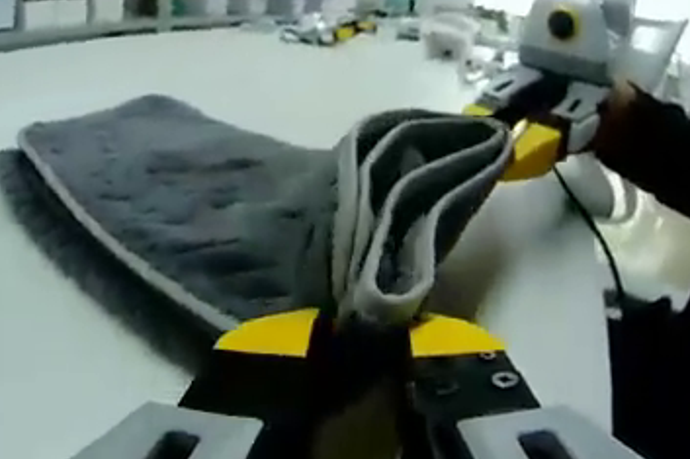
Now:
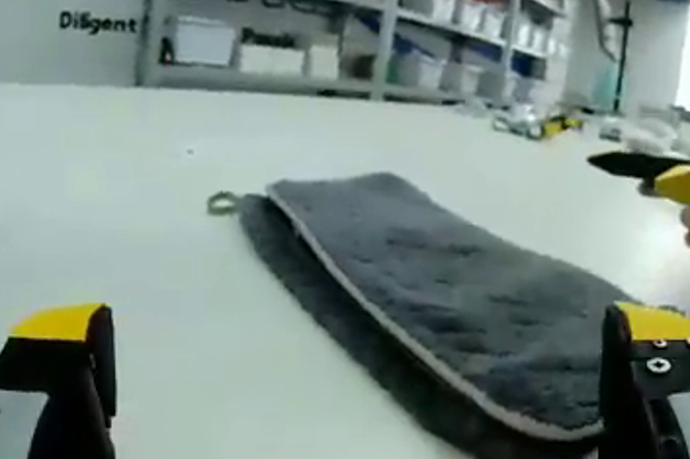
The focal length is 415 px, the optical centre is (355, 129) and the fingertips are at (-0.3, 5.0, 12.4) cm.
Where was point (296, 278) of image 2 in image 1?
[52, 237]
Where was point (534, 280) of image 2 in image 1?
[326, 182]
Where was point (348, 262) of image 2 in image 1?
[101, 206]
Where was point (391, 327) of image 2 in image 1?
[157, 280]
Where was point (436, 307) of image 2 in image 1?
[213, 243]
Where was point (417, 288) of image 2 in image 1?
[186, 221]
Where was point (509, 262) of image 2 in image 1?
[296, 169]
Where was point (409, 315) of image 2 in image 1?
[179, 260]
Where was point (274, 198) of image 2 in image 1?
[24, 147]
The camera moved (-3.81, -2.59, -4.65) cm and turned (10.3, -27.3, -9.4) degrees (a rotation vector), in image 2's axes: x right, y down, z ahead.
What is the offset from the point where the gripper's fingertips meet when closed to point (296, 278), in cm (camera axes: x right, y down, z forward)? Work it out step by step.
Same point in image 1: (52, 237)
Lens distortion: too large to triangulate
Depth ≈ 26.7 cm
Right of the camera ≈ -4.0 cm
Down from the camera ≈ 10.1 cm
From the fingertips = (right, down, depth) - fingertips = (-4.0, 10.1, 26.7) - (-0.3, 5.0, 12.4) = (-3.7, 5.1, 14.3) cm
Between the fingers? no
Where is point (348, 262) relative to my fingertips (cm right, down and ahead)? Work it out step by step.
Same point in image 1: (101, 206)
Lens distortion: too large to triangulate
Depth ≈ 25.9 cm
Right of the camera ≈ -0.4 cm
Down from the camera ≈ 8.6 cm
From the fingertips = (right, down, depth) - fingertips = (-0.4, 8.6, 25.9) - (-0.3, 5.0, 12.4) = (-0.1, 3.6, 13.5) cm
Between the fingers? no
